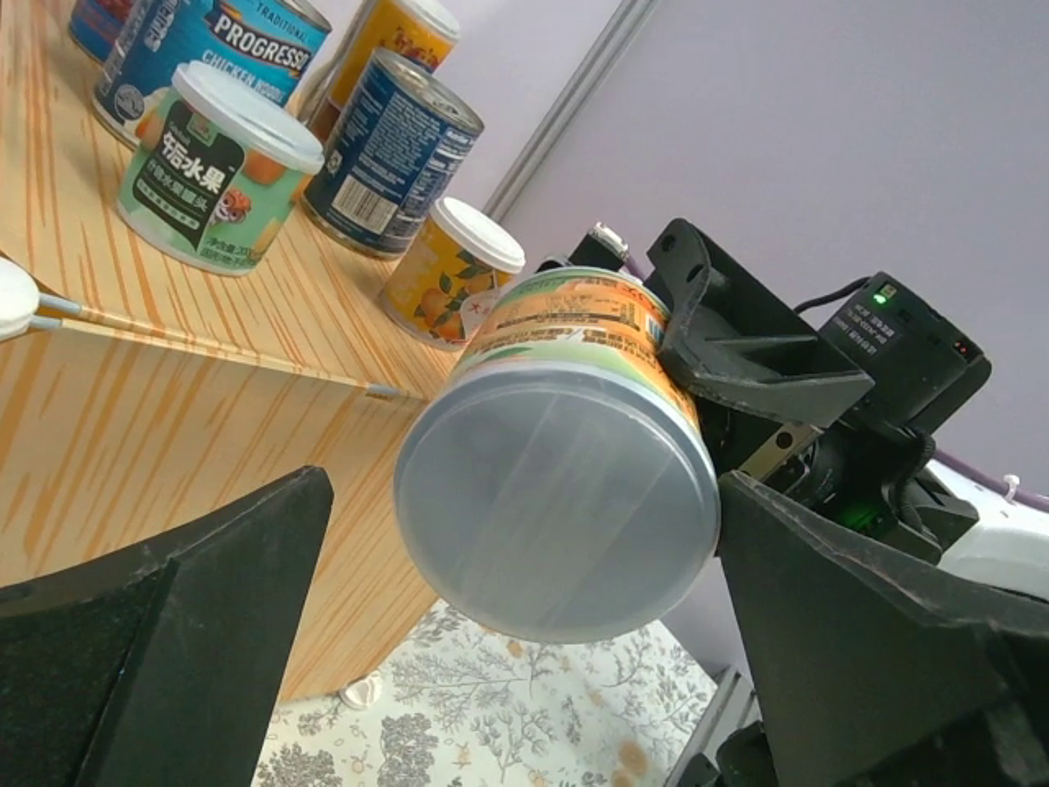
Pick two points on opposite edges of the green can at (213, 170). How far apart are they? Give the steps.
True size ≈ 8.2 cm
Edges: (163, 249), (260, 97)
Apparent size = √((260 - 163)² + (249 - 97)²) = 180 px
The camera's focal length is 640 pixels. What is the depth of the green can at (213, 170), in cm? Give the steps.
Depth = focal length × true size / apparent size = 640 × 8.2 / 180 = 29.2 cm
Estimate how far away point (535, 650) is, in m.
0.687
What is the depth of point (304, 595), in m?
0.137
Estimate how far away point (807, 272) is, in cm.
81.5
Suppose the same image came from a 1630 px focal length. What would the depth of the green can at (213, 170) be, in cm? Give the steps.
Depth = focal length × true size / apparent size = 1630 × 8.2 / 180 = 74.3 cm
